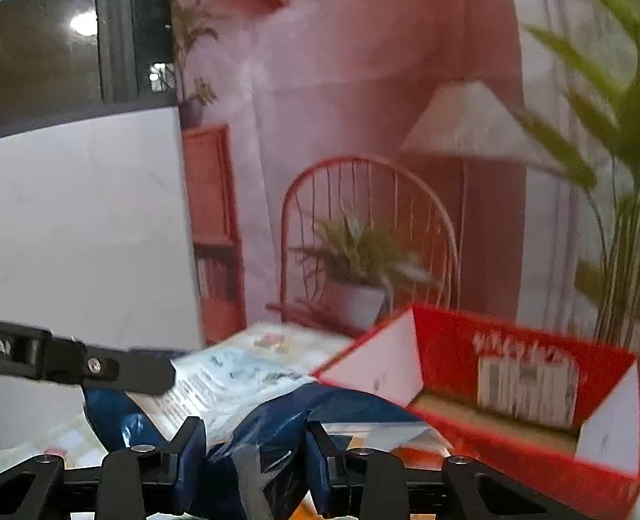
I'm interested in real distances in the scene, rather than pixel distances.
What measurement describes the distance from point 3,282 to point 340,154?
1006 millimetres

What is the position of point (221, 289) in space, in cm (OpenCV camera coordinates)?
(-26.3, 7.8, 117.7)

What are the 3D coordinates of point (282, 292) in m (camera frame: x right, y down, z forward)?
(-0.087, 0.075, 1.035)

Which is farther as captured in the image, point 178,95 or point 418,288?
point 178,95

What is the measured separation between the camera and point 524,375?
491 millimetres

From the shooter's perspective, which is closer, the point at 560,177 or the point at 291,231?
the point at 560,177

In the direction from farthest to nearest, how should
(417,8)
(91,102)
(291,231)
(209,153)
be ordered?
(91,102) > (209,153) > (291,231) > (417,8)

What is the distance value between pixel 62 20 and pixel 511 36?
1.354 meters

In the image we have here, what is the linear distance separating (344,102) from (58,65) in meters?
1.019

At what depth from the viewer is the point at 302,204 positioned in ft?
3.093

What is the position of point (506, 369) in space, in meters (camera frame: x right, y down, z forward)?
(0.233, 0.125, 0.506)

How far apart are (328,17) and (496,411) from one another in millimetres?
744

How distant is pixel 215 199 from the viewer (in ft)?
3.631

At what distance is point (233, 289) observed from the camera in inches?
45.20

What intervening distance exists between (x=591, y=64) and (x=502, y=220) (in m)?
0.300

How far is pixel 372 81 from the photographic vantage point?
0.774 meters

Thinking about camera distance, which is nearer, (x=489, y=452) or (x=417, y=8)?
(x=489, y=452)

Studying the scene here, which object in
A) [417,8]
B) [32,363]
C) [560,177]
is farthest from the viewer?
[417,8]

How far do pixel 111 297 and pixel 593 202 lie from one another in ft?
4.104

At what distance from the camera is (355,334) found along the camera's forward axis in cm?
92.3

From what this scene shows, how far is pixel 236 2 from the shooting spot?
913mm

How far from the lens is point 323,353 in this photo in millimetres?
732

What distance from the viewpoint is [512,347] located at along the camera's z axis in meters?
0.498
